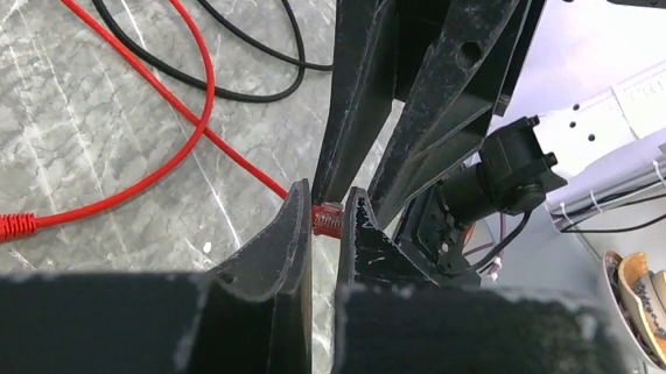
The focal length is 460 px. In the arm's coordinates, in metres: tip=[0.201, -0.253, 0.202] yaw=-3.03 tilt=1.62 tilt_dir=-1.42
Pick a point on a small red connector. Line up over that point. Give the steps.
Small red connector: at (16, 230)
Spot straight below the gripper: (120, 345)
Offset right in the image: about -0.073 m
Offset up in the image: about 0.039 m
Image right, in the arm's axes = (cos(yaw), sin(yaw)) = (cos(-3.03), sin(-3.03)) = (-0.994, -0.111)
Image up, in the arm's axes = (-sin(yaw), cos(yaw)) = (0.111, -0.994)
Move = offset right * image right + offset up * image up = -0.073 * (-0.994, -0.111) + 0.039 * (0.111, -0.994) = (0.077, -0.031) m
Target = tip + move = (0.201, -0.253) + (0.077, -0.031) = (0.278, -0.284) m
Distance to move = sqrt(0.077^2 + (-0.031)^2) = 0.083 m
Lined up before the move (within 0.02 m)? 0.083 >= 0.02, so no
